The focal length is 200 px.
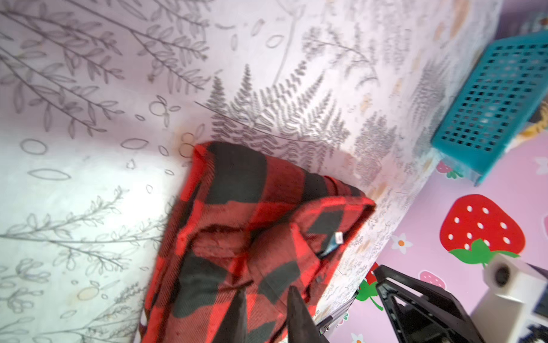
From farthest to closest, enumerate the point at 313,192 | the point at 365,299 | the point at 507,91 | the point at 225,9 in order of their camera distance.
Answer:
the point at 365,299 → the point at 507,91 → the point at 313,192 → the point at 225,9

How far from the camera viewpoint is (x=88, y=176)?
0.279 feet

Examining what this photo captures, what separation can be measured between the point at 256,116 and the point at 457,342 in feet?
0.851

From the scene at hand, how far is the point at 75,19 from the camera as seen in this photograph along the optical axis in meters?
0.065

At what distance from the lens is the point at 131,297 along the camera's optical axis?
0.127 m

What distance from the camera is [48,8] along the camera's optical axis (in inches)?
2.41

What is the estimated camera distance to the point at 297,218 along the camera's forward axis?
139 millimetres

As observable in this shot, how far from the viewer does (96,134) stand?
80 mm

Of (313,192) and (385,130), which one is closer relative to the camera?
(313,192)

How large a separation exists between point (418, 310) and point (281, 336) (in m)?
0.144

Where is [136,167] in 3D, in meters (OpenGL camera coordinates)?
(-0.066, 0.002, -0.096)

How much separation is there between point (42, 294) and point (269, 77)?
0.155 metres

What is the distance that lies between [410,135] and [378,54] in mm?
204

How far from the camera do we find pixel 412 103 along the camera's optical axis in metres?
0.282

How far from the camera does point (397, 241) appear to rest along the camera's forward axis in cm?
67.7

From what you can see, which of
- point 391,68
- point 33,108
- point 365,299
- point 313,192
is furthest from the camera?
point 365,299

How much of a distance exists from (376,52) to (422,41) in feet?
0.294

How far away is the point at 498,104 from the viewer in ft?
1.145

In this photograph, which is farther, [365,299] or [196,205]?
[365,299]

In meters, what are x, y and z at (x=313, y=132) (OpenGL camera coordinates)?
(0.033, 0.030, -0.171)

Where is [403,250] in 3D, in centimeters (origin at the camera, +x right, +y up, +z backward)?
(42.9, -24.4, -66.5)

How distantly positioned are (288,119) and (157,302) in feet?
0.464

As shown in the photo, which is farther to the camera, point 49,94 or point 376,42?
point 376,42
